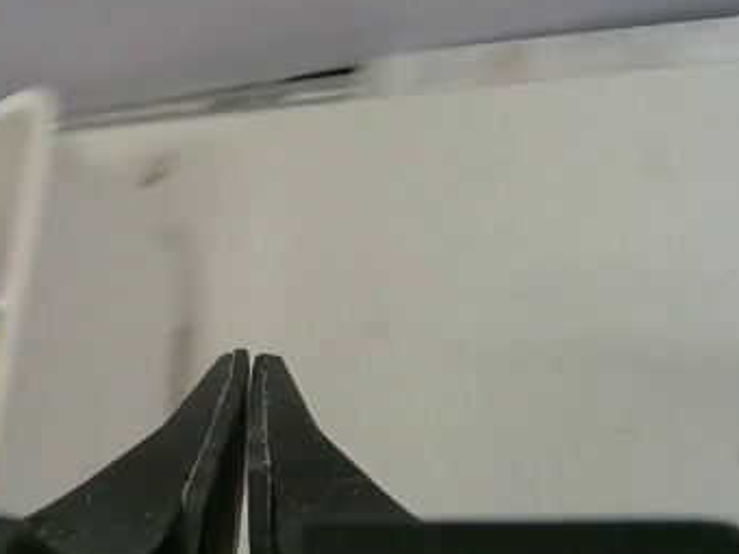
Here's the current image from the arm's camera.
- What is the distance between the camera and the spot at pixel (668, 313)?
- about 17in
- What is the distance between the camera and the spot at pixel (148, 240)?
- about 22in
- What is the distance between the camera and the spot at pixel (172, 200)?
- about 25in
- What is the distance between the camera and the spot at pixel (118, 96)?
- about 30in
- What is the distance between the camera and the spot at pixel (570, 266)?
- about 18in
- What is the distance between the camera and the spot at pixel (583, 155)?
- about 20in
